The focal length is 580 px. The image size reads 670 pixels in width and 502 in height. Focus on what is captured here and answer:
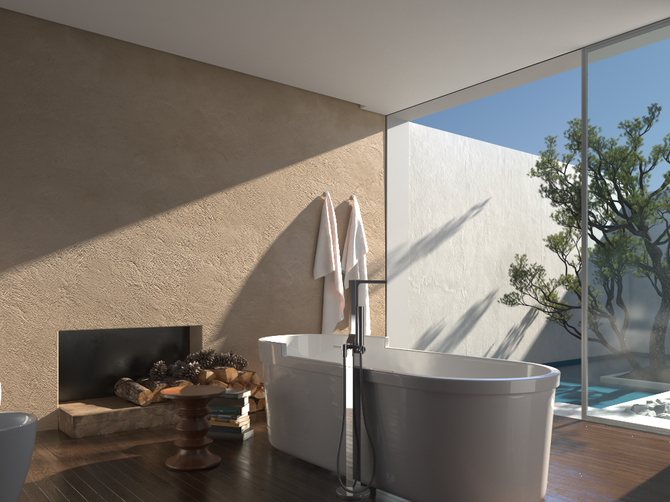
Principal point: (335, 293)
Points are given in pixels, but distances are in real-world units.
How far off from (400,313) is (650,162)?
3.05m

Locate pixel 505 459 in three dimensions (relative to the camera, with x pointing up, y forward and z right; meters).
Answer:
(-0.74, 2.58, 0.76)

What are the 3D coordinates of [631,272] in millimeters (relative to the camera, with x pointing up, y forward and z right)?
(152, 4373, 2237)

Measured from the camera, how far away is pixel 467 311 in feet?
24.0

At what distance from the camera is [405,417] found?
2739 mm

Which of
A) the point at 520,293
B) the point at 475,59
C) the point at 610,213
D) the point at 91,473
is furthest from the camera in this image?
the point at 520,293

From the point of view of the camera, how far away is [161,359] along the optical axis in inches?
200

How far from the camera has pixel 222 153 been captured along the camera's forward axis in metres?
5.18

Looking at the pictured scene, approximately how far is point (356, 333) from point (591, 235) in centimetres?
266

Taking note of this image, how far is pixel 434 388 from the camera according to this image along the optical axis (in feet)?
8.53

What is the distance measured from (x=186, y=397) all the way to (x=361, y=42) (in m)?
3.06

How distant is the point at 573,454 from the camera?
365 centimetres

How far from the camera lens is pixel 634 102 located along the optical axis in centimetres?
435

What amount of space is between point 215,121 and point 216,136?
132mm

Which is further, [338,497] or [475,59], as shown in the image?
[475,59]

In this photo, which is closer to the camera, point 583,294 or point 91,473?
point 91,473

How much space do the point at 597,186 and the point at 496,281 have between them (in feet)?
10.6

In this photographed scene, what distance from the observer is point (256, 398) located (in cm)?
492

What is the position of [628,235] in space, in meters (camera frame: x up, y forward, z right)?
(0.43, 4.39, 2.22)

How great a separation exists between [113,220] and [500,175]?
5179 mm

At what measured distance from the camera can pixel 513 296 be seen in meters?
7.30

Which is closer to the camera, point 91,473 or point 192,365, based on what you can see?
point 91,473

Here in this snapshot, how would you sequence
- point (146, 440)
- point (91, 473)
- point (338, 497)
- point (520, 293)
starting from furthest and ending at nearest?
point (520, 293)
point (146, 440)
point (91, 473)
point (338, 497)
